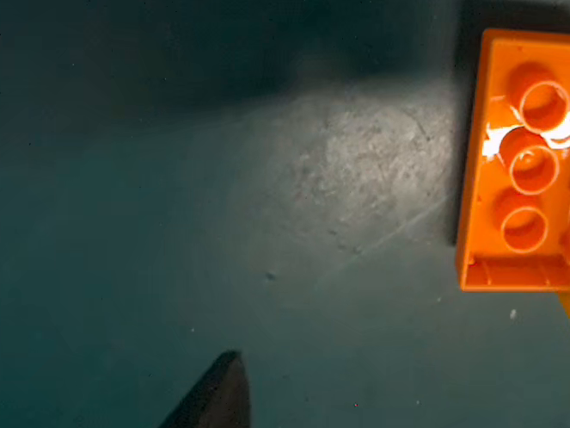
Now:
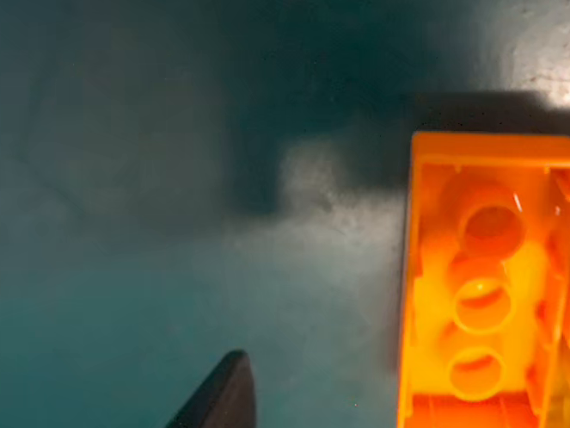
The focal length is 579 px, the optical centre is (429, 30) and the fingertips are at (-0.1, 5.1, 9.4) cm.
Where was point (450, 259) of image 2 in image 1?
[509, 131]
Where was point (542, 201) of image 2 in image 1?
out of view
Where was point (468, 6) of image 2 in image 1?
out of view
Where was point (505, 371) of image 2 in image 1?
[546, 230]
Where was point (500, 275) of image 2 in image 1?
[547, 145]
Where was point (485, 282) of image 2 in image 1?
[535, 151]
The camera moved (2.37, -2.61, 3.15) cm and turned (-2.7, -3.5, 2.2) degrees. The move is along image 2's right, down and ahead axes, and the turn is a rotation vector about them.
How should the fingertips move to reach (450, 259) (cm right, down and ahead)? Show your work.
Same point in image 1: (509, 131)
Lens distortion: small
Corrected for the turn = (509, 131) rotated by (2.7, 3.5, -2.2) degrees = (548, 100)
Parallax in y = 100 - 259 = -159 px
Pixels from centre = 100 - 30 = 70 px
Depth = (focal length × move down - pixels from centre × move ahead) / parallax = (579 × (-2.61) - 70 × 3.15) / (-159) = (-1511.19 - 220.5) / (-159) = -1731.69 / (-159) = 10.9 cm
Right of the camera ≈ 0.4 cm
Down from the camera ≈ 4.0 cm
Offset = (right, down, depth) - fingertips = (0.4, 4.0, 10.9) - (-0.1, 5.1, 9.4) = (0.5, -1.1, 1.5) cm
Between the fingers? no
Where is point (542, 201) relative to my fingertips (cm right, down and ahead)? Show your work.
Same point in image 1: out of view, so can't triangulate
Depth ≈ 10.7 cm
Right of the camera ≈ 2.1 cm
Down from the camera ≈ 2.9 cm
Offset = (right, down, depth) - fingertips = (2.1, 2.9, 10.7) - (-0.1, 5.1, 9.4) = (2.2, -2.2, 1.3) cm
Between the fingers? no
